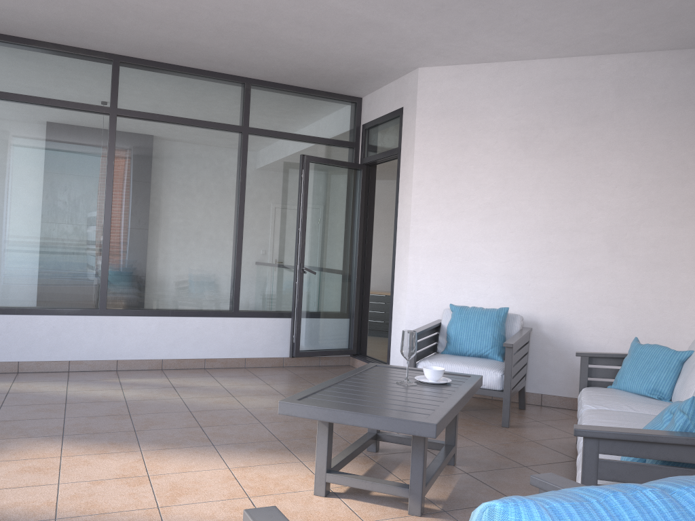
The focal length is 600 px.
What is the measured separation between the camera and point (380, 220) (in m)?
10.6

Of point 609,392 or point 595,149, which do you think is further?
point 595,149

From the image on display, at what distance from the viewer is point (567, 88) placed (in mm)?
4981

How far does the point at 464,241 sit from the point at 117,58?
3566 millimetres

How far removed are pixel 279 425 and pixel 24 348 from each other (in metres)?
2.67

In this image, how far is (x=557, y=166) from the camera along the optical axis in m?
5.00

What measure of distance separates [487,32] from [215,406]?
3.46m

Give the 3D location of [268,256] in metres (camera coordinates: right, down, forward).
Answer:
(-0.81, -0.04, 6.16)

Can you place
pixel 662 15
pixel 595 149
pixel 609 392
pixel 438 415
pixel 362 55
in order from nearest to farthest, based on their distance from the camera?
pixel 438 415
pixel 609 392
pixel 662 15
pixel 595 149
pixel 362 55

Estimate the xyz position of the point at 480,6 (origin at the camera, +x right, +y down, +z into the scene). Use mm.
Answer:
(911, -1736, 4111)

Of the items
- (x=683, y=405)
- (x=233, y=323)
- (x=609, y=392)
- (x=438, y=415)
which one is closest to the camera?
(x=683, y=405)

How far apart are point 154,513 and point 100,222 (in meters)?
3.59

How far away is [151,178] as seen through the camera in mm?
5680

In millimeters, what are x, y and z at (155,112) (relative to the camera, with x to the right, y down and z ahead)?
(-1811, -1401, 5685)

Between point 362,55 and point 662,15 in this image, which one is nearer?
point 662,15

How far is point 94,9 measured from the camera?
4524mm

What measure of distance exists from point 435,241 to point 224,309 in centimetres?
220

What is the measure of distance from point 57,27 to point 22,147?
1078 millimetres

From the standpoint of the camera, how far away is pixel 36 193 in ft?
17.4

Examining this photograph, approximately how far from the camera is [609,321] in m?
4.83

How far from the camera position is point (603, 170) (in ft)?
16.0

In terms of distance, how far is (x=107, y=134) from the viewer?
5518mm

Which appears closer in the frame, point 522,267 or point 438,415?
point 438,415
